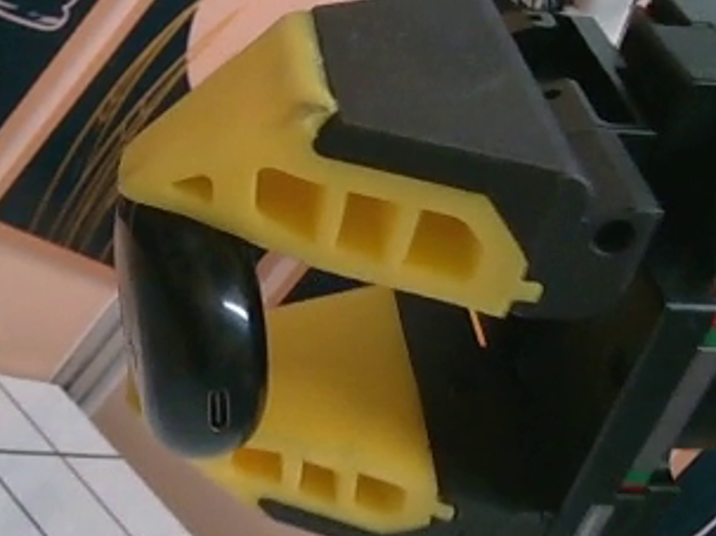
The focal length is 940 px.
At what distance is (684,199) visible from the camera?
0.506ft

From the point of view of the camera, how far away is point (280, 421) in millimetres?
175

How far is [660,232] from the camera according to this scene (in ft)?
0.50

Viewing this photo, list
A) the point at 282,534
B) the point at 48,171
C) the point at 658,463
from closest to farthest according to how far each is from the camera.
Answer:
the point at 658,463, the point at 48,171, the point at 282,534

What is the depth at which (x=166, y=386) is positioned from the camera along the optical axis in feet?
0.47

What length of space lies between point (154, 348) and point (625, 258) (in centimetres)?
7.0

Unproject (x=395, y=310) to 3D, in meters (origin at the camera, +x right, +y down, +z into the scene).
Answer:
(0.008, 0.010, 0.207)

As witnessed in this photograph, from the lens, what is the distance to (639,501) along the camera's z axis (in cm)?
16.8

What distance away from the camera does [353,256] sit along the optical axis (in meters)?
0.14

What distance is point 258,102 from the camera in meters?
0.14

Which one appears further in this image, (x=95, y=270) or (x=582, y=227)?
(x=95, y=270)

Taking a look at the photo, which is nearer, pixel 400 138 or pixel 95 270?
pixel 400 138

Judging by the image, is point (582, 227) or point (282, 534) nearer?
point (582, 227)

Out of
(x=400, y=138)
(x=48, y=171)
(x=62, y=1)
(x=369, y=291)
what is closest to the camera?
(x=400, y=138)

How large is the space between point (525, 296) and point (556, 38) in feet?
0.19

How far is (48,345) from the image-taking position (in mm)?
834

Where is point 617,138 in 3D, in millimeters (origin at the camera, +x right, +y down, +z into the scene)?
(37, -18, 141)

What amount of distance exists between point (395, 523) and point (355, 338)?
0.135 ft

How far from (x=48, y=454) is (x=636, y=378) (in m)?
0.62

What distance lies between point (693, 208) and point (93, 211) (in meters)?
0.67

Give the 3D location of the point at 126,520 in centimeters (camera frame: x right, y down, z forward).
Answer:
(-17.5, 19.1, 68.5)

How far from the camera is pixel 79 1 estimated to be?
2.026ft

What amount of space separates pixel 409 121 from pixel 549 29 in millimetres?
53
